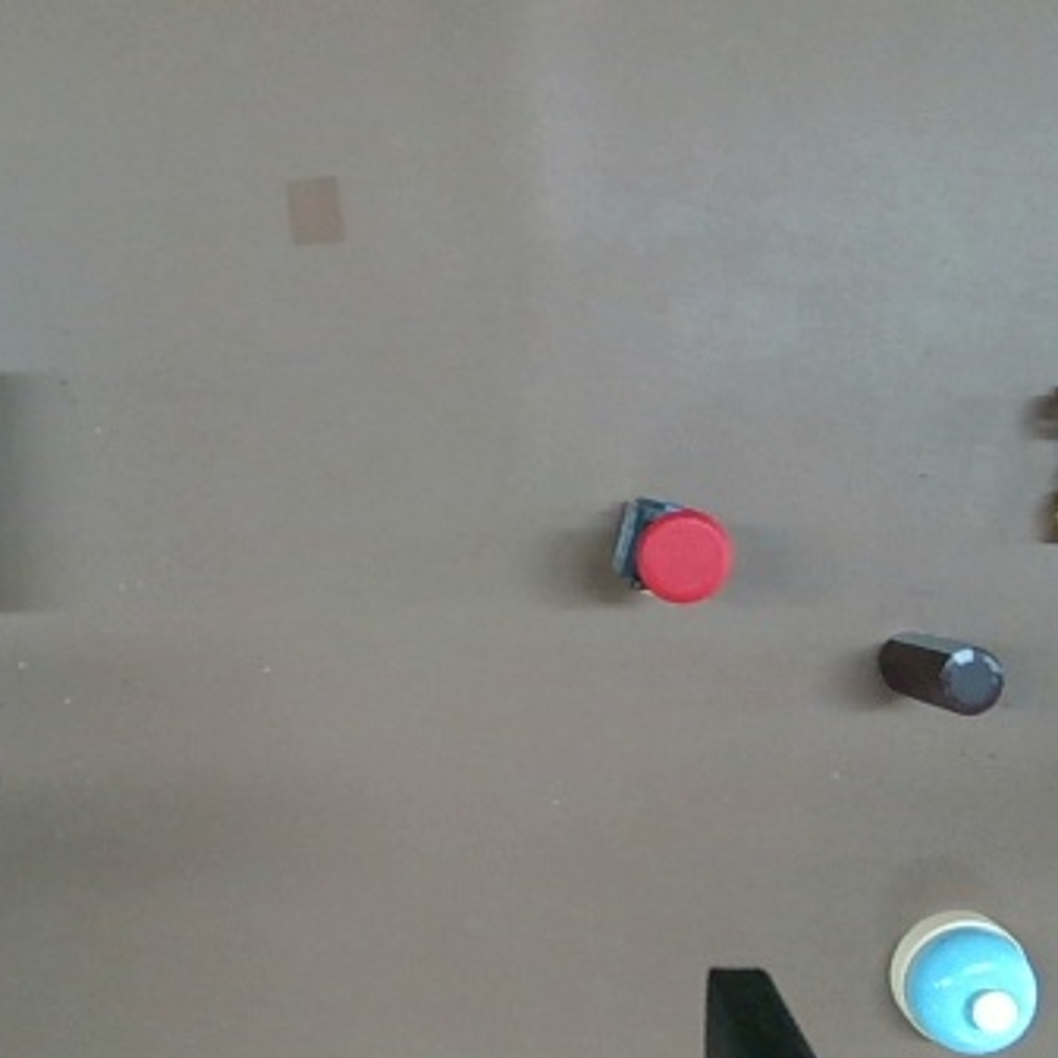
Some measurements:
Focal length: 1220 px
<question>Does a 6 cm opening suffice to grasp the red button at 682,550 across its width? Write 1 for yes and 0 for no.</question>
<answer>1</answer>
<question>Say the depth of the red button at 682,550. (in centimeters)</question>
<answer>From the lens, the red button at 682,550 is about 49.7 cm away.</answer>
